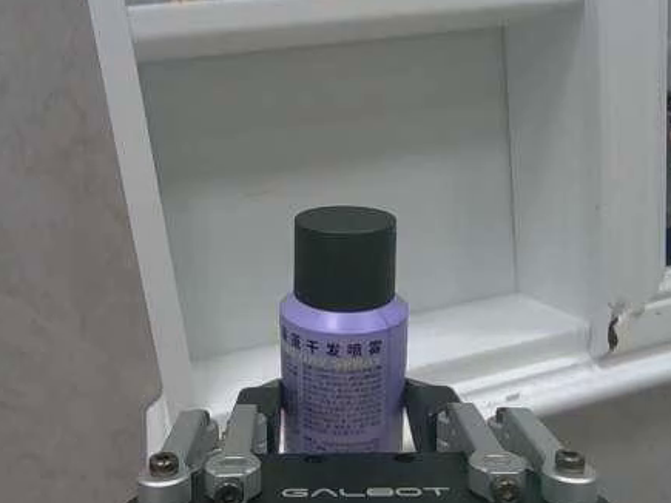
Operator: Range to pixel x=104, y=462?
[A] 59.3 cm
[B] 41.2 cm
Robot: B
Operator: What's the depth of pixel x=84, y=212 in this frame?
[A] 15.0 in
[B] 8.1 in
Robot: A
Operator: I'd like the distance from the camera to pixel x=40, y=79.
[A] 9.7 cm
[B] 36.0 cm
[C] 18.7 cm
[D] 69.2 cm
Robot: B
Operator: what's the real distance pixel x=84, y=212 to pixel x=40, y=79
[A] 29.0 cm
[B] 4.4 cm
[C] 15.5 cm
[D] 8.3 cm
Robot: D
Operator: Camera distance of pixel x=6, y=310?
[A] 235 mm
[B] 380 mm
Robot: B
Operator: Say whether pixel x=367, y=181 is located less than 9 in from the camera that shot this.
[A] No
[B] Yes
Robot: A
